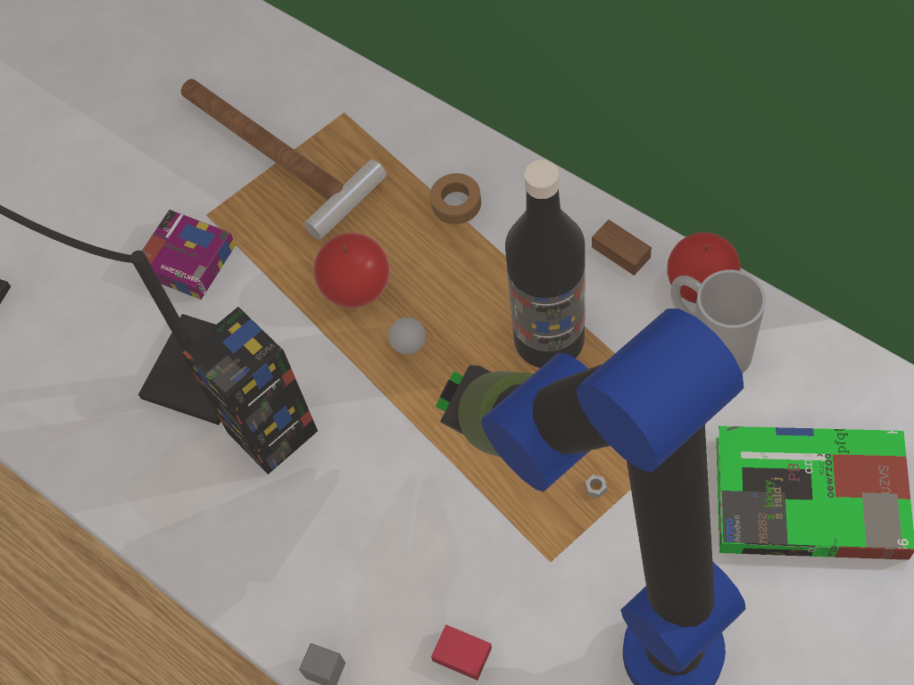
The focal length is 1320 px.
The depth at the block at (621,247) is 1.43 meters.
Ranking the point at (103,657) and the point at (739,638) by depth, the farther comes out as the point at (103,657).
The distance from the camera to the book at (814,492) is 1.28 meters.
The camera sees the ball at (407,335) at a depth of 1.39 meters.
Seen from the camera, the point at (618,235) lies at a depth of 1.44 meters.
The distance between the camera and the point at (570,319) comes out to 1.32 meters.
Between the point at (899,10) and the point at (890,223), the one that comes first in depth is the point at (899,10).
